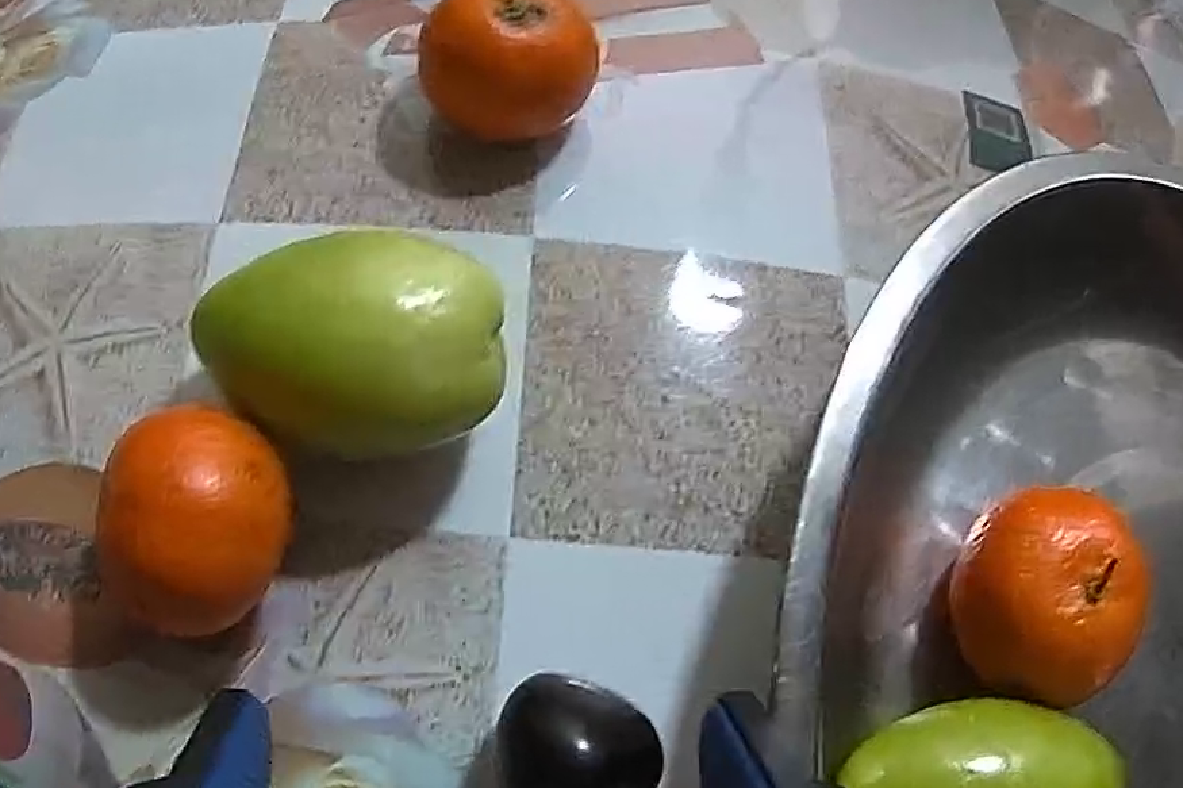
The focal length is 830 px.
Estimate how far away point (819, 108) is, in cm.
17.1
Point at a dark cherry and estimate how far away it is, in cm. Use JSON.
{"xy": [576, 749], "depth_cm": 12.0}
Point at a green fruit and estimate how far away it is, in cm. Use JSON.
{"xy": [358, 341], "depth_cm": 12.3}
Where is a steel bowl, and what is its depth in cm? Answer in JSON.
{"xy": [1094, 322], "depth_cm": 15.4}
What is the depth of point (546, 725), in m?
0.123
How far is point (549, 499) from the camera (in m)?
0.151
